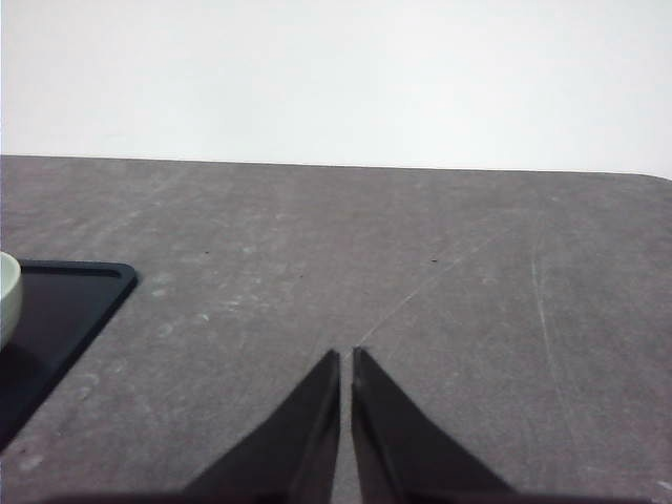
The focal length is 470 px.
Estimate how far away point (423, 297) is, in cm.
40.8
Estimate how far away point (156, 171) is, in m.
0.684
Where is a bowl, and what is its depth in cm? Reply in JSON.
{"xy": [11, 268], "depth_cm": 32.3}
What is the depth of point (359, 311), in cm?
38.8
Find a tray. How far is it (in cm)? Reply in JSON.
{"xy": [70, 298], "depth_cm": 39.1}
